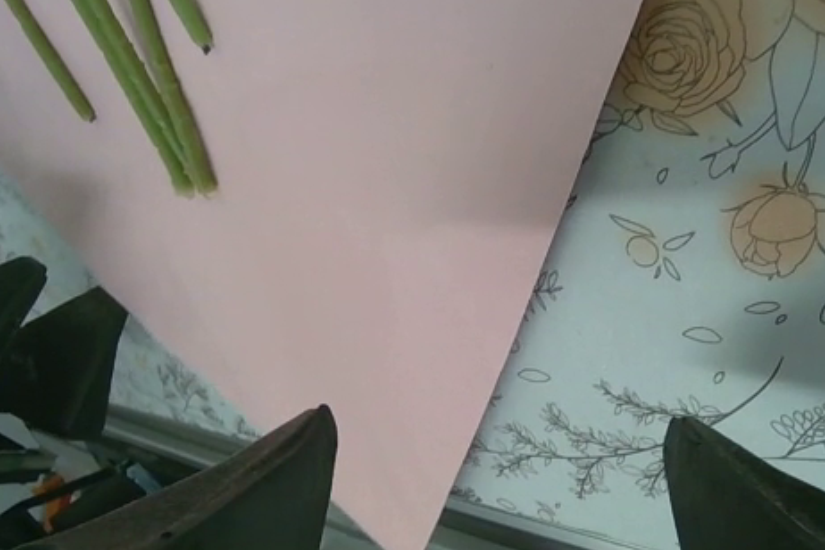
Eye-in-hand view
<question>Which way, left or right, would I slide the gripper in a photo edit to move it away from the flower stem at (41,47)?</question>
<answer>right</answer>
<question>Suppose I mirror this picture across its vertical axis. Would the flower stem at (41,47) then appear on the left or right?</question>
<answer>right</answer>
